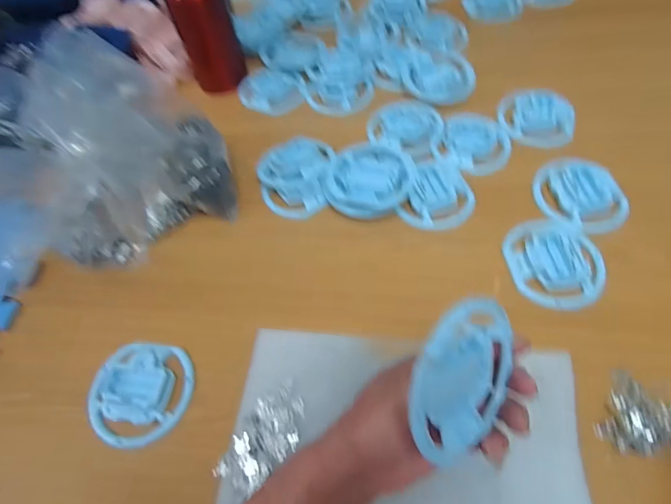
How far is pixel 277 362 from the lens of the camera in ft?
1.291

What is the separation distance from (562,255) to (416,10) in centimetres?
51.3

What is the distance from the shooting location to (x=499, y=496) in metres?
0.330

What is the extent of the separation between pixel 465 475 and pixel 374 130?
431mm

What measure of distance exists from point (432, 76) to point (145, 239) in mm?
471

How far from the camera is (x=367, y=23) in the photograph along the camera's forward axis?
699 millimetres

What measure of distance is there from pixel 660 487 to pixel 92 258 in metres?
0.617

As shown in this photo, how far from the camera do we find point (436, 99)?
587 mm

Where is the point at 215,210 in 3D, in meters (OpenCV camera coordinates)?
(-0.152, -0.053, 0.500)

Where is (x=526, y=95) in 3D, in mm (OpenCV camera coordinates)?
(271, -222, 563)

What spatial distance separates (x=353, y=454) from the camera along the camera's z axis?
0.260m

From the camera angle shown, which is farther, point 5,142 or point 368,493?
point 5,142

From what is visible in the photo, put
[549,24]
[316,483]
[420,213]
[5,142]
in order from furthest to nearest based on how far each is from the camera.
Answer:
[549,24] > [5,142] > [420,213] > [316,483]

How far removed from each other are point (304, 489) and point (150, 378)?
20.9 centimetres

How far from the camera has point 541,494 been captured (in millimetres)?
327

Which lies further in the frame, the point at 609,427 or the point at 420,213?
the point at 420,213

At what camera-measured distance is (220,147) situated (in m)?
0.505

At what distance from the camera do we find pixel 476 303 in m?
0.249

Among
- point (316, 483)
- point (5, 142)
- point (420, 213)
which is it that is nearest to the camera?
point (316, 483)

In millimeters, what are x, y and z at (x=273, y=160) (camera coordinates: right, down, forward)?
(-82, -121, 527)

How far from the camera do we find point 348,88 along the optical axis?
0.607m

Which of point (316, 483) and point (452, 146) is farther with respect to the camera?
point (452, 146)

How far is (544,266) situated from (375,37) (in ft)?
1.584
